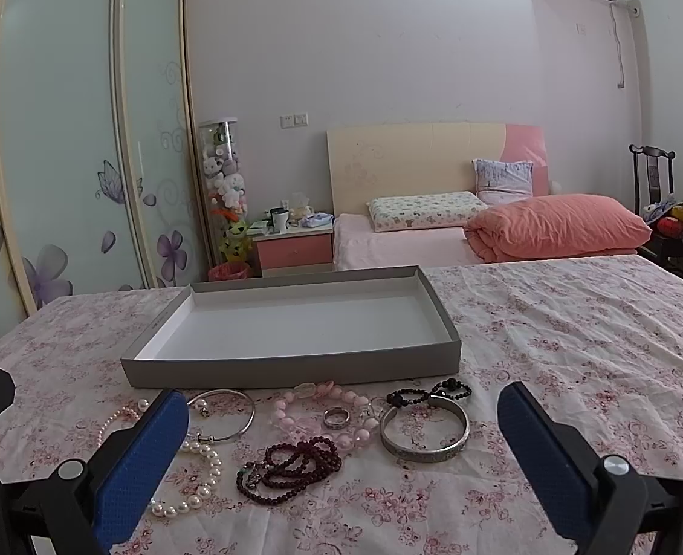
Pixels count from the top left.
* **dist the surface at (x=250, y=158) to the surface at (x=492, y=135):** 159 cm
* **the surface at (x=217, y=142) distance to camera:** 209 cm
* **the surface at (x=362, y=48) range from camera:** 206 cm
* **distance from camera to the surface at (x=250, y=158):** 229 cm
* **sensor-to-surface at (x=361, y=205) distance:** 232 cm
